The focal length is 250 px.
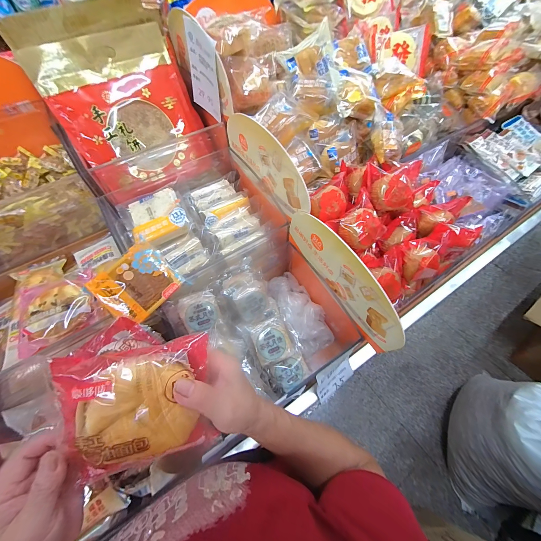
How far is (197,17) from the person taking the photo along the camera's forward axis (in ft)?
1.872

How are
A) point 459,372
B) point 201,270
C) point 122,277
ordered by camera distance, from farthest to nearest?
point 459,372, point 201,270, point 122,277

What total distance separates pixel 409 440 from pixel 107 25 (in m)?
1.661

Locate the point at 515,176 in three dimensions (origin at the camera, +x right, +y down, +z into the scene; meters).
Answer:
(0.663, -0.254, 0.673)

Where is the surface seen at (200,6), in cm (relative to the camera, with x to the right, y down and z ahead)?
(-15.8, -60.0, 56.7)

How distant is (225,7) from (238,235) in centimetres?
54.1

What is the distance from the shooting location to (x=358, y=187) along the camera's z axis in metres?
0.493

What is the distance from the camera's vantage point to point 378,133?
0.513 meters

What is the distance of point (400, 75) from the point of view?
22.51 inches

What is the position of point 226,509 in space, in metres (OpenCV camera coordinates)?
(-0.043, 0.234, 0.243)

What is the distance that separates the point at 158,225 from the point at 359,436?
121.9 cm

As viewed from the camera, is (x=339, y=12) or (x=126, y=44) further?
(x=339, y=12)

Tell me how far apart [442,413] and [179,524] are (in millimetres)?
1342

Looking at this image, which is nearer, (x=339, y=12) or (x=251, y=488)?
(x=251, y=488)

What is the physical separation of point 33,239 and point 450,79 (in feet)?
3.468

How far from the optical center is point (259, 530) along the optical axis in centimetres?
21.0

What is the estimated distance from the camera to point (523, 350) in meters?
1.229

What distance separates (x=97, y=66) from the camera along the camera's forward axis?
18.89 inches

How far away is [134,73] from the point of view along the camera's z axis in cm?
51.2

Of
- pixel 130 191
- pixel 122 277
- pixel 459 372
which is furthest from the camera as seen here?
pixel 459 372

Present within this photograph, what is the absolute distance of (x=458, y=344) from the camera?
4.320 ft

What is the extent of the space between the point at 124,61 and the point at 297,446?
29.17 inches

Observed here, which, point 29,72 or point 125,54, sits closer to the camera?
point 29,72
